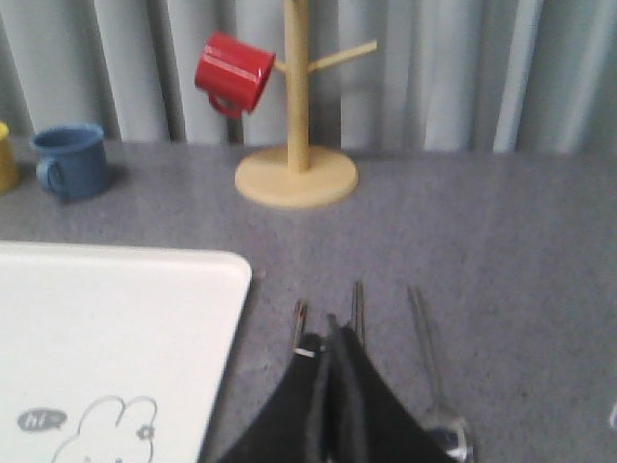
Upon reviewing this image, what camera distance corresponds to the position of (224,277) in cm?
48.0

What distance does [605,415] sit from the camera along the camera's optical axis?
361 mm

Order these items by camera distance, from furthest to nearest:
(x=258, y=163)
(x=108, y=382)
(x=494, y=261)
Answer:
(x=258, y=163) → (x=494, y=261) → (x=108, y=382)

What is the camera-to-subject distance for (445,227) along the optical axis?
55.2 centimetres

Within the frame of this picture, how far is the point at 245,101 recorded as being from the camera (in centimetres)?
57.6

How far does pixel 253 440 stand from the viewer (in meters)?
0.07

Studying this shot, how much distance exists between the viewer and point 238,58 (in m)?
0.56

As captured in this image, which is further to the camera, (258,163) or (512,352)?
(258,163)

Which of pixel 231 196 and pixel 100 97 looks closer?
pixel 231 196

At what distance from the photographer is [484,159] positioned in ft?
2.27

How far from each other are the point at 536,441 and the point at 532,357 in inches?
2.94

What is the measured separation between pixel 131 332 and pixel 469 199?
0.38 m

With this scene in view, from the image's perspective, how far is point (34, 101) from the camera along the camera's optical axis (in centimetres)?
72.6

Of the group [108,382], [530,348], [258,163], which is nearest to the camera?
[108,382]

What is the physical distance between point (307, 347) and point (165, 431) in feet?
0.91

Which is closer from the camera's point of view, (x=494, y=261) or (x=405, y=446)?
(x=405, y=446)

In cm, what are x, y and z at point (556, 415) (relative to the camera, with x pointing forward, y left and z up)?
(36.1, -16.8, -12.5)

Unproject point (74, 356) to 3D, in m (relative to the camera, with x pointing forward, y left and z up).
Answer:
(0.405, 0.174, -0.093)

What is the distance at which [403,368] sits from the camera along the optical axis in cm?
39.5

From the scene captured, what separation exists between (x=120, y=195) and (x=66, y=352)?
242 millimetres

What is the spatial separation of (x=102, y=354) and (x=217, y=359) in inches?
3.41

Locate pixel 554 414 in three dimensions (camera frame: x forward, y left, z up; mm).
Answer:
(361, -167, -124)

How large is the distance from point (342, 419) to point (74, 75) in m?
0.74
